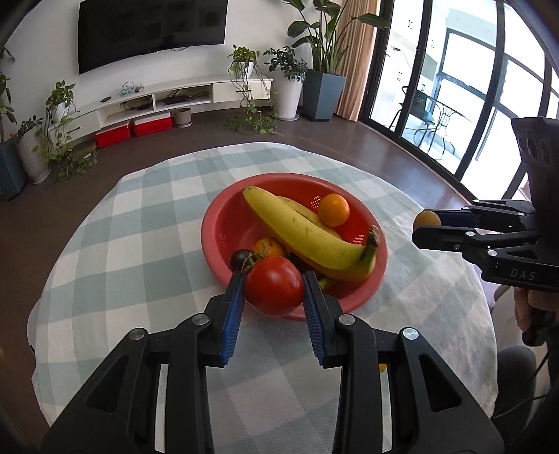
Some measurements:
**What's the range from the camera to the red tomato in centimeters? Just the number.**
10.6

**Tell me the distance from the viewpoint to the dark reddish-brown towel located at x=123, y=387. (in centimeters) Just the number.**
dark reddish-brown towel not found

